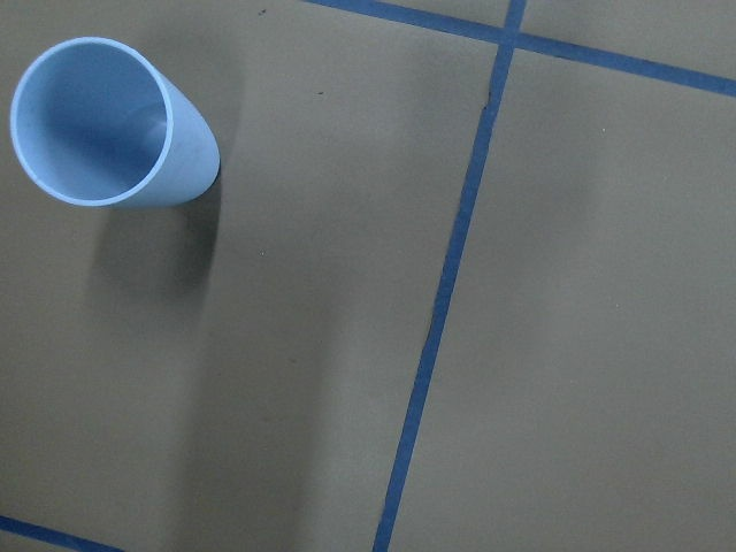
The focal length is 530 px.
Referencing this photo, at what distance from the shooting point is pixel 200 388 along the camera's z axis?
0.358 metres

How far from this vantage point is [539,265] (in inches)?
13.52

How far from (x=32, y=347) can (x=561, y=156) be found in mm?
374

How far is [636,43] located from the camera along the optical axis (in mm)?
334

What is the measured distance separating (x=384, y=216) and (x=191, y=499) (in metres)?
0.232

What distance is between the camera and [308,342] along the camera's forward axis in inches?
13.89

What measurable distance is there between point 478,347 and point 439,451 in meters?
0.074

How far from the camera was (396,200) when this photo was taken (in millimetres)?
346

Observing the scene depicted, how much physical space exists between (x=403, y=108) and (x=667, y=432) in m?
0.271

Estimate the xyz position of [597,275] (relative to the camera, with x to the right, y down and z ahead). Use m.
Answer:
(0.147, 0.001, 0.342)

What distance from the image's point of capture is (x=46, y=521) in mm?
366

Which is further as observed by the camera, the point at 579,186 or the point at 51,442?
the point at 51,442

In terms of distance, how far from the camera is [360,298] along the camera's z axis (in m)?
0.350

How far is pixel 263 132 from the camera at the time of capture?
34.8 cm

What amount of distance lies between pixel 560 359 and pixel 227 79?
11.17 inches

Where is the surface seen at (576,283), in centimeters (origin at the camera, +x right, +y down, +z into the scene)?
(13.4, 0.6, 34.3)

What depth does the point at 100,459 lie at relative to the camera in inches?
14.28

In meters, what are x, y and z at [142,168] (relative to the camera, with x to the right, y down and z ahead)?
(-0.147, -0.068, 0.344)

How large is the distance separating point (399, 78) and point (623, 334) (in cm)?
21.9
